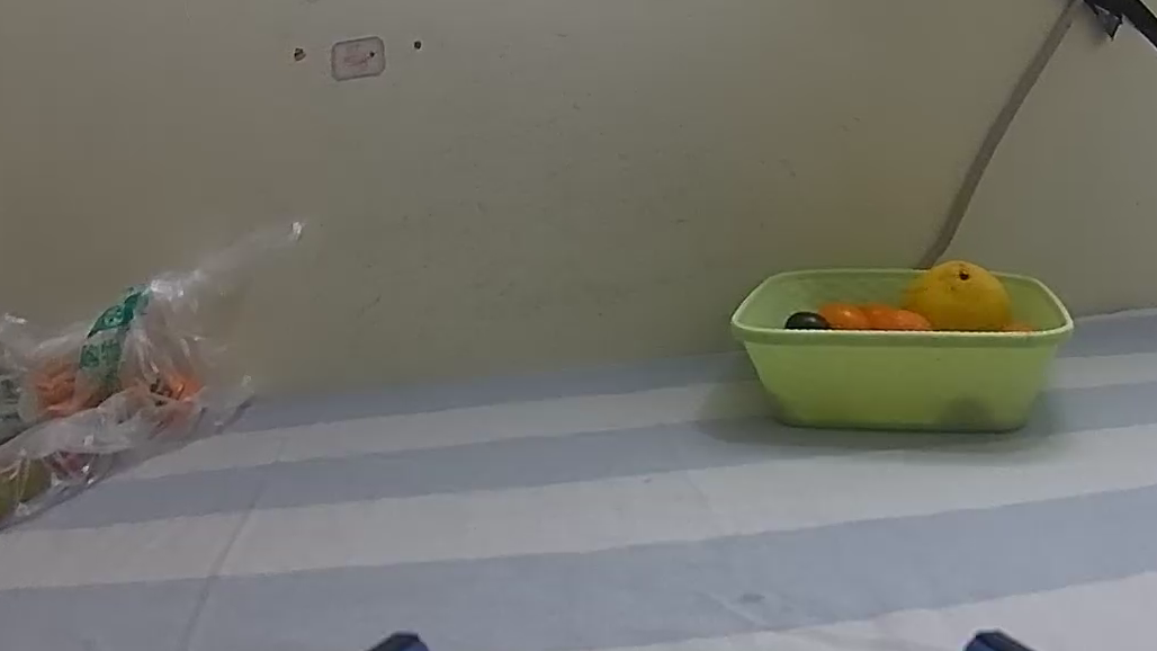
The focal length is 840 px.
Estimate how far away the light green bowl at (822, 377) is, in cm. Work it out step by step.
Actual span: about 15.1 cm
Edge pixels: (743, 344), (1054, 353)
Apparent span = sqrt((1054 - 743)^2 + (353 - 344)^2) = 311 px
Distance = focal length * actual span / apparent span = 840 * 15.1 / 311 = 40.8 cm
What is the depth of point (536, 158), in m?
0.495
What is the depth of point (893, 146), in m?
0.524
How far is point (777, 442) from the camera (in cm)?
41.3
